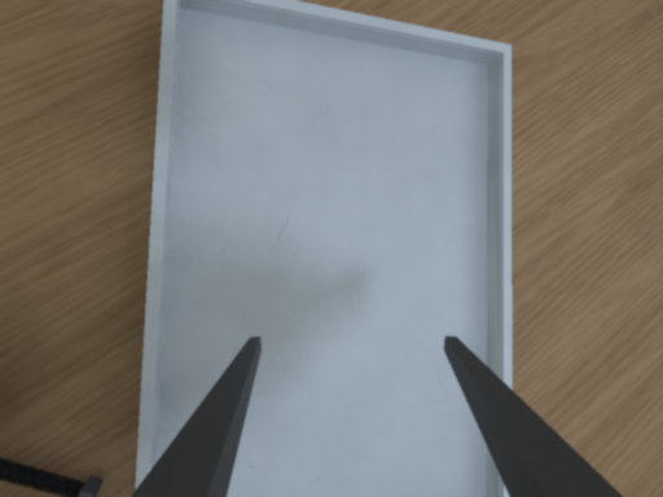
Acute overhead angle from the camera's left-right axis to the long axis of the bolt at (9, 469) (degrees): 24
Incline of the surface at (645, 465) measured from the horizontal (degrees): 0
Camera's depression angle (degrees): 75
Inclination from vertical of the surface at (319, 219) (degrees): 90
